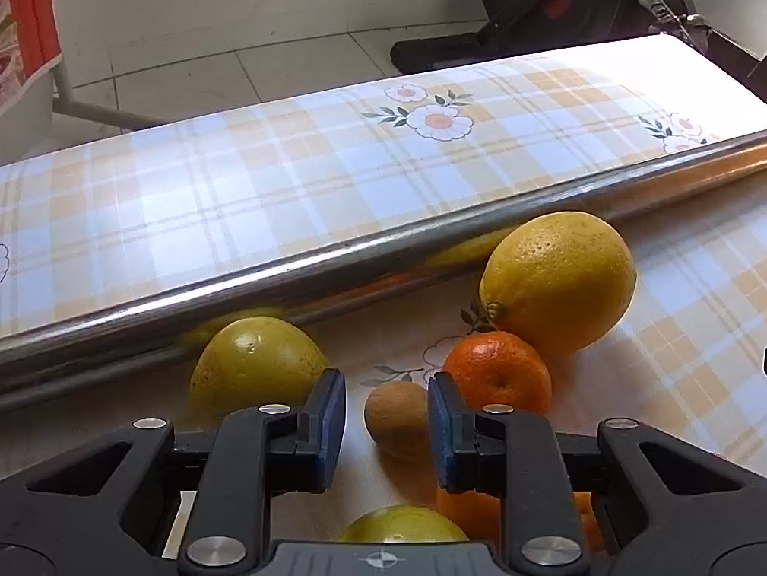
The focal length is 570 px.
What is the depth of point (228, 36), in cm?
125.6
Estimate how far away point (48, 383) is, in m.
0.178
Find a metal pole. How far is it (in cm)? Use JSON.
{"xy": [36, 364], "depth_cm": 17.4}
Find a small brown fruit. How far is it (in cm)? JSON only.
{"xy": [395, 408], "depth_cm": 18.5}
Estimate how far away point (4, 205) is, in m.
0.256
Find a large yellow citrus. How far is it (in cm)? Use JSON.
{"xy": [560, 278], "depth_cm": 19.7}
